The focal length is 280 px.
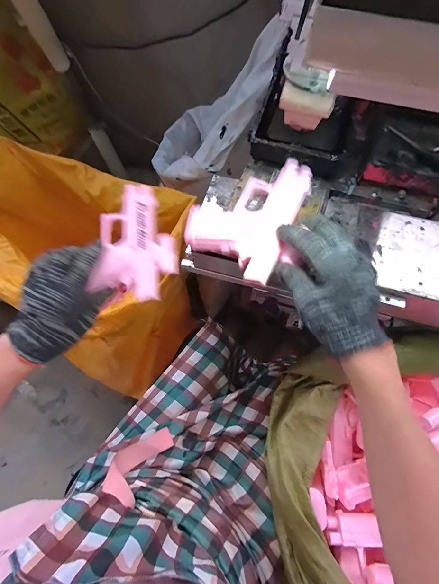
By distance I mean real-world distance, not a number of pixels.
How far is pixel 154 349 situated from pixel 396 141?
61.4 centimetres

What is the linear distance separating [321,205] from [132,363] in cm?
58.3

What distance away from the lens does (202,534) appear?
0.348m

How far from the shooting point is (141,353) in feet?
2.251

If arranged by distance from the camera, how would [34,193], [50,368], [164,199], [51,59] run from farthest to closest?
1. [50,368]
2. [51,59]
3. [34,193]
4. [164,199]

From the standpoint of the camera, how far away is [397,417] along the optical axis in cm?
22.5

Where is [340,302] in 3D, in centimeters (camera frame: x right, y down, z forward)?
(10.3, 0.9, 23.9)

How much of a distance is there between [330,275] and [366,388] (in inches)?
3.96

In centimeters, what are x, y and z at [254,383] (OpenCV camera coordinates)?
(6.4, 16.7, 51.1)

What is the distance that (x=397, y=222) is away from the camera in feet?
1.127

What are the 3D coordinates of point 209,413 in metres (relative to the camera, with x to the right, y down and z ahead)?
(-0.018, 0.212, 0.488)

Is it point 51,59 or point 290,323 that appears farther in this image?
point 51,59

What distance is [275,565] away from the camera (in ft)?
1.284

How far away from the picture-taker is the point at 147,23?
87.0 cm

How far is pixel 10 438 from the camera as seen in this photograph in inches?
41.02

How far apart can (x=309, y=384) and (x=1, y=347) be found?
413mm

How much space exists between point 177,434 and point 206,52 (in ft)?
3.927

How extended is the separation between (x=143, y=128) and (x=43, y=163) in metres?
0.589

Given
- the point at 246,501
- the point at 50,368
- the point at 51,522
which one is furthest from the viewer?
the point at 50,368

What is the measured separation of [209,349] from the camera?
53.8cm

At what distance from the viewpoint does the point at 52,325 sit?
314 millimetres

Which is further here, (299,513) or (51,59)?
(51,59)

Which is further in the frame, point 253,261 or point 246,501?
point 246,501
